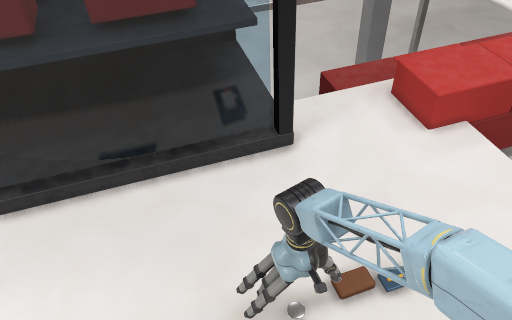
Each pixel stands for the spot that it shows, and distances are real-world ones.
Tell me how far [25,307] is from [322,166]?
36.92 inches

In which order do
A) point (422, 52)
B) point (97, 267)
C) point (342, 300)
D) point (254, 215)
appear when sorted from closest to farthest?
point (342, 300), point (97, 267), point (254, 215), point (422, 52)

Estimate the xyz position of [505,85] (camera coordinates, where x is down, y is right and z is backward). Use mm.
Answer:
(-263, 880, -1484)

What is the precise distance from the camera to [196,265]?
1.134m

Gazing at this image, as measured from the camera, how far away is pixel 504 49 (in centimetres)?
161.5

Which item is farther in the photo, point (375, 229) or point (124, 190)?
point (124, 190)

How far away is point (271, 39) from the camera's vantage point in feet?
12.225

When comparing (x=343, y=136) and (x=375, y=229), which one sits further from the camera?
(x=343, y=136)

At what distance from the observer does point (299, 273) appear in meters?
0.830

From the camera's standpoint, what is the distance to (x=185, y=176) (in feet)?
4.550

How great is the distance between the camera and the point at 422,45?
3543mm

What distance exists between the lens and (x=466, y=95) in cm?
145.5

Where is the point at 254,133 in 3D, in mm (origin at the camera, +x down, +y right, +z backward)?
(-91, -5, -1442)

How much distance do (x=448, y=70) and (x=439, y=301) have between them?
1254 millimetres

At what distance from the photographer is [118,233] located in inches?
48.20

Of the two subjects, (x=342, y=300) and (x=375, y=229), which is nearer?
(x=342, y=300)

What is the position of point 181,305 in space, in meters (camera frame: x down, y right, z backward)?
(0.363, -0.186, -1.051)

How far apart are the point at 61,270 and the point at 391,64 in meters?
1.544

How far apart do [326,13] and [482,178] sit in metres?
3.119

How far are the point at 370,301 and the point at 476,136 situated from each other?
0.788 m

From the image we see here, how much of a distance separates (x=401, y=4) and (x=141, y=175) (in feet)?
12.120

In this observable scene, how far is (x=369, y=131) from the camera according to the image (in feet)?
4.988

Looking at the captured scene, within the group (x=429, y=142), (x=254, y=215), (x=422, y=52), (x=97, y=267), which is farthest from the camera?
(x=422, y=52)
